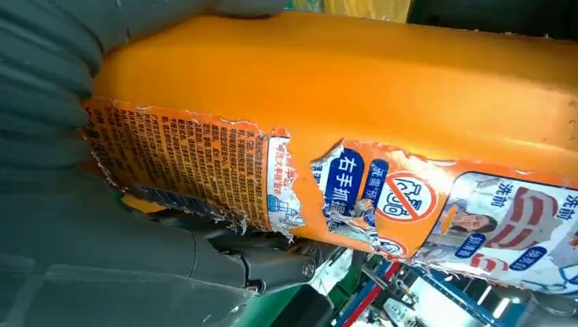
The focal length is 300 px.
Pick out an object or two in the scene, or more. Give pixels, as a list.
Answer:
- bottle (355,89)

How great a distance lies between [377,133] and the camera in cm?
6.6
